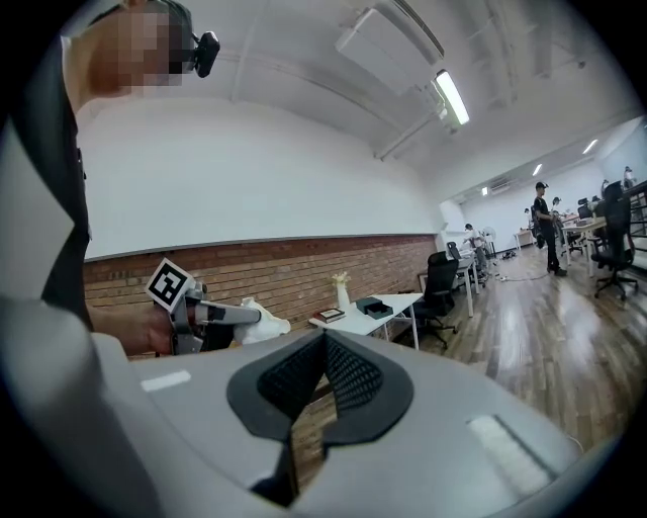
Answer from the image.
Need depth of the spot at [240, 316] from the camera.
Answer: Depth: 8.7 inches.
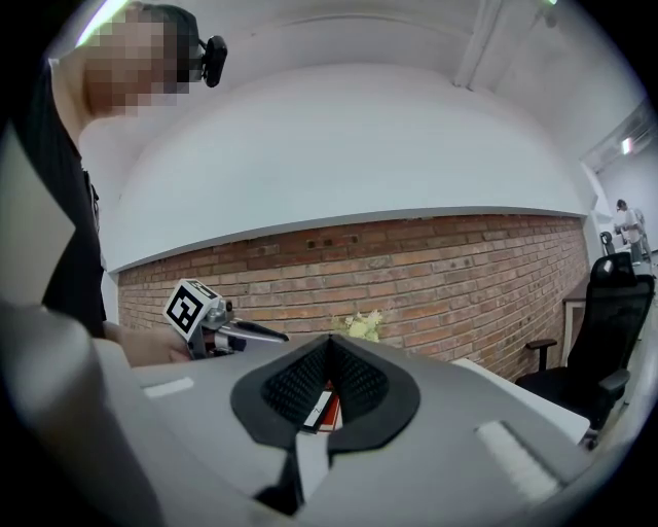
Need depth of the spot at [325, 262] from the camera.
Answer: Depth: 26.0 inches.
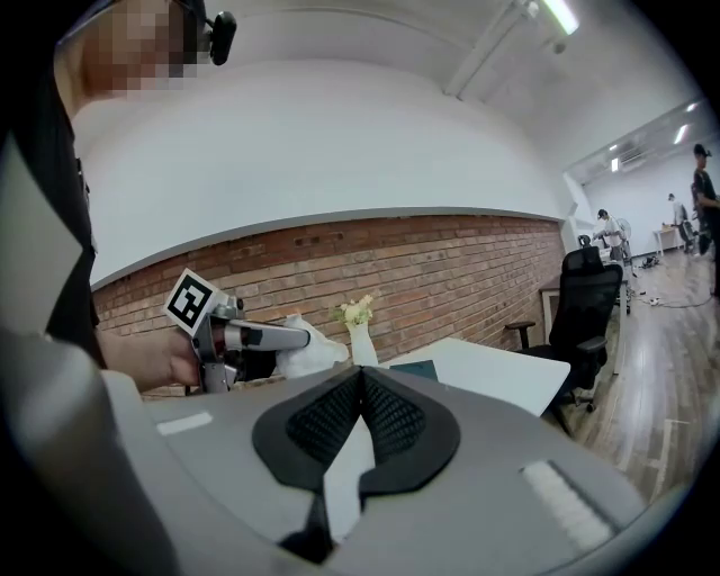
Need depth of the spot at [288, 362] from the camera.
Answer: Depth: 8.1 inches.
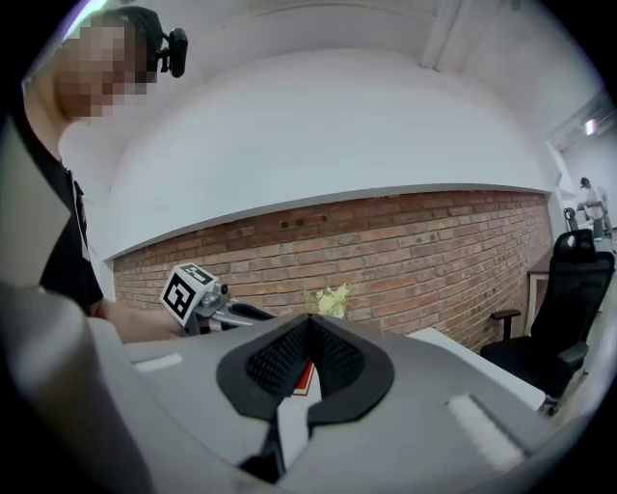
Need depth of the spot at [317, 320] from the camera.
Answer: Depth: 3.8 inches.
